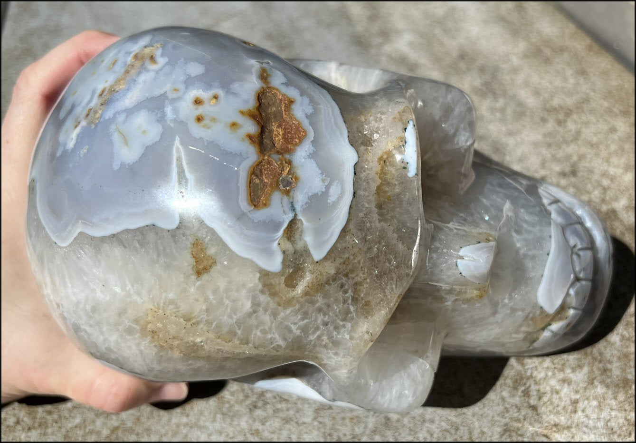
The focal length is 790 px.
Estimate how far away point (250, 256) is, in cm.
24.4
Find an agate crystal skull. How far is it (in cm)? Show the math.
Pixel: (294, 223)
Endpoints: (32, 174), (606, 285)
Size in pixels = √((606 - 32)² + (285 - 174)²) = 585 px
Real size ≈ 19.0 cm
Depth = focal length × real size / size in pixels = 790 × 19.0 / 585 = 25.7 cm
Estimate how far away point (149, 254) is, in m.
0.245
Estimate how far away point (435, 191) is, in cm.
30.8
